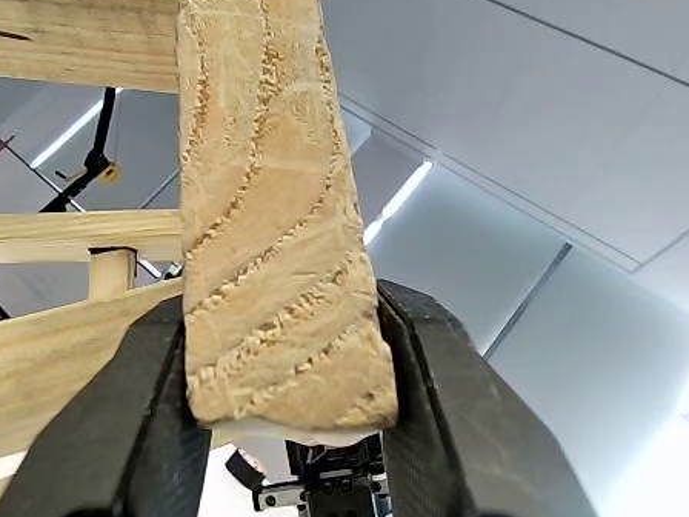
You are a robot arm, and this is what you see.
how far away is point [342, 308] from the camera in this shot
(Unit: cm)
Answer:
7.3
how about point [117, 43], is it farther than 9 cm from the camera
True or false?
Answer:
true
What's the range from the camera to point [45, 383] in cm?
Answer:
9.5
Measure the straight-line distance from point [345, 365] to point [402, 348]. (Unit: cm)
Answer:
1.0
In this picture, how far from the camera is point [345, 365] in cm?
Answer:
7.0
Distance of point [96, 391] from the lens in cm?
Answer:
6.1
